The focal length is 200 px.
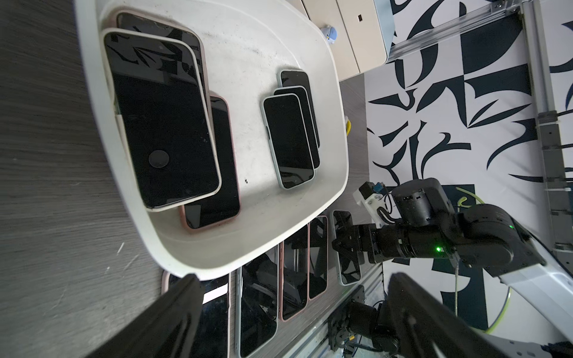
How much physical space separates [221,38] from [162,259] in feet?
0.871

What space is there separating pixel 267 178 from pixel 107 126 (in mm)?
225

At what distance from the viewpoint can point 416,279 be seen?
690 millimetres

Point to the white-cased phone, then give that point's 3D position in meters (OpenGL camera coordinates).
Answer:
(161, 124), at (-0.114, 0.047, -0.184)

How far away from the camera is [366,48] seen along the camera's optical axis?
1.266 ft

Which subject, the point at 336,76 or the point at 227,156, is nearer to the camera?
the point at 227,156

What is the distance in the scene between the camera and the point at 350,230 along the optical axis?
39.4cm

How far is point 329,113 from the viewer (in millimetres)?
382

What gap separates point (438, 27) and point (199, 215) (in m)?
0.841

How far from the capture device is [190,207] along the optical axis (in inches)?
8.80

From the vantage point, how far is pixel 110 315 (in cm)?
18.2

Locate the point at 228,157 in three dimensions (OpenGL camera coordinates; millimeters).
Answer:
(-74, 27, -262)

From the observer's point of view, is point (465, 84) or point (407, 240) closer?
point (407, 240)

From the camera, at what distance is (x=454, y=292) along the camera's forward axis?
2.032 feet

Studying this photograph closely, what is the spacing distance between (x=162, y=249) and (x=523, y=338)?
2.914ft

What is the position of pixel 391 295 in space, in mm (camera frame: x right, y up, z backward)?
(53, -55, -101)

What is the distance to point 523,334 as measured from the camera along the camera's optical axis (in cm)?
52.9

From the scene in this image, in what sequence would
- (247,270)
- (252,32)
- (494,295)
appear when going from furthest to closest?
(494,295) > (252,32) > (247,270)
